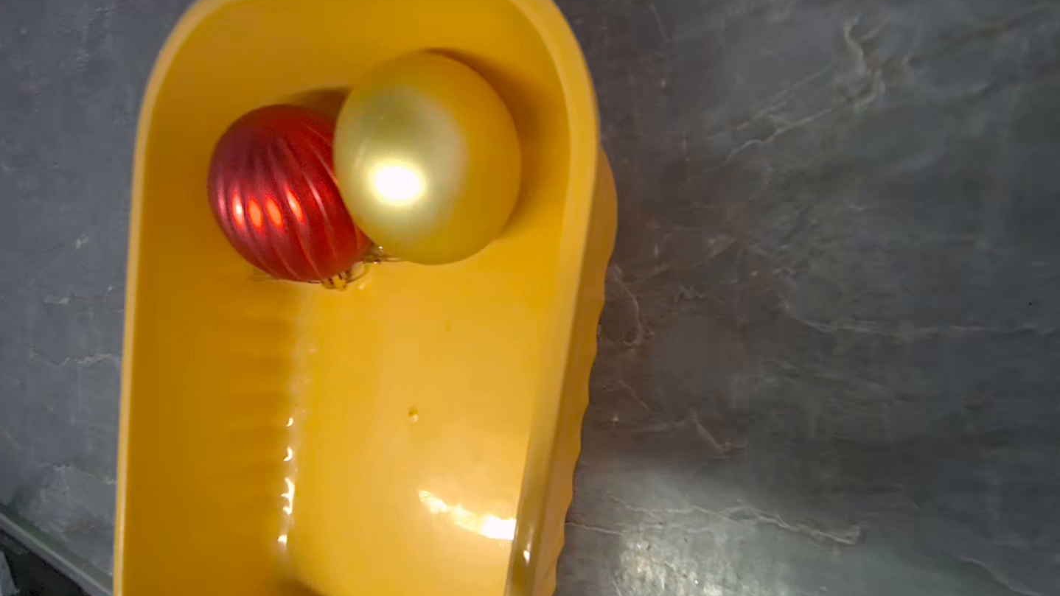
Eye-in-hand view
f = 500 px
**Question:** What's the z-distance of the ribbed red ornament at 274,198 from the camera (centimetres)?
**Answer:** 16.3

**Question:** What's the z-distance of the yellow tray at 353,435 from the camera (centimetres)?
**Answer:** 21.5

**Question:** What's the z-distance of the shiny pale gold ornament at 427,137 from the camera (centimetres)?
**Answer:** 13.7

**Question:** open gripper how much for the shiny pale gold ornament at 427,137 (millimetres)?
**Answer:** 55

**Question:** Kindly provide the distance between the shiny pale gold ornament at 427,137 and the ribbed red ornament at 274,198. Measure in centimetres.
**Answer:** 6.1

